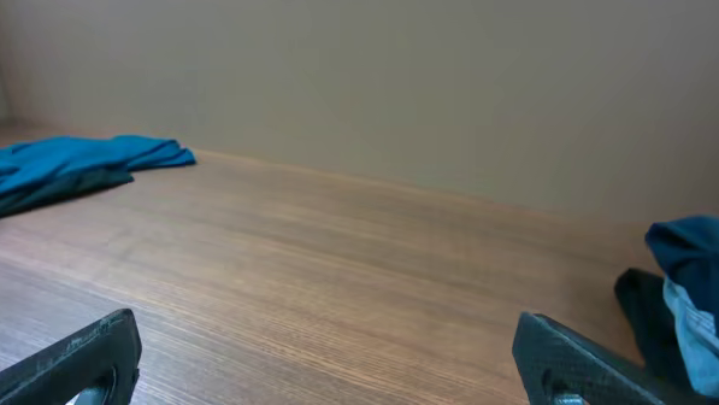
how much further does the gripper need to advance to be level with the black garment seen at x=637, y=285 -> 23.7 cm
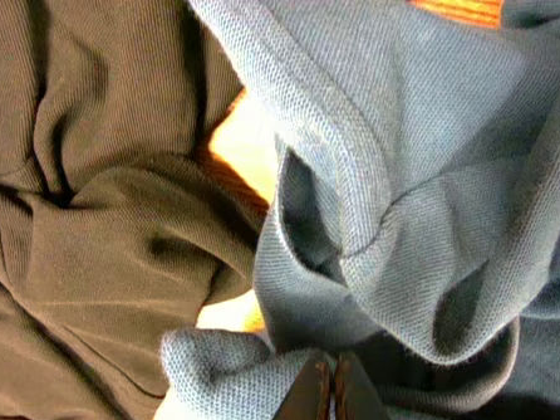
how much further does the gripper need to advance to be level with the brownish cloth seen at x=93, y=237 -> 5.0 cm
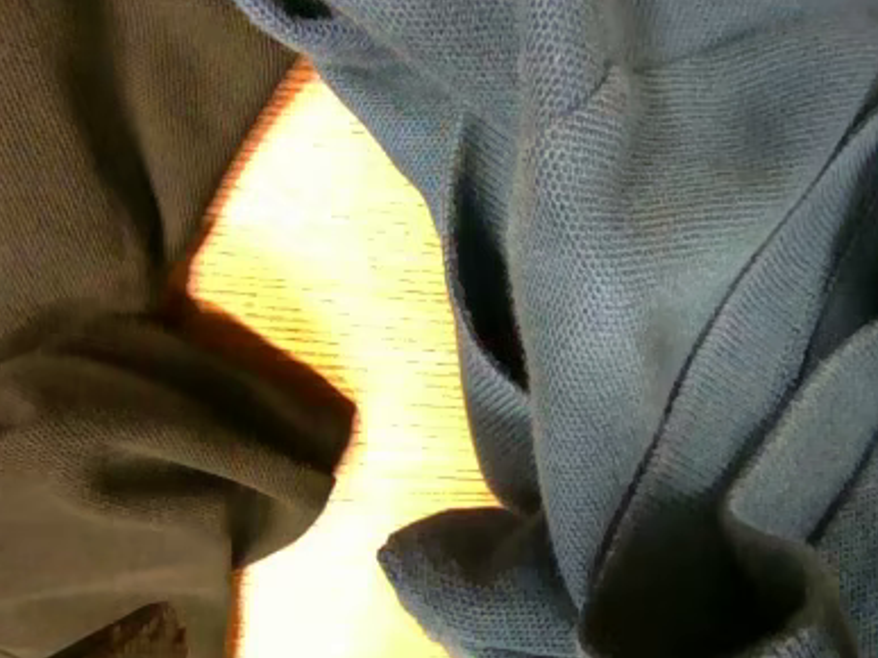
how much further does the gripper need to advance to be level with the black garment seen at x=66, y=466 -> 4.8 cm
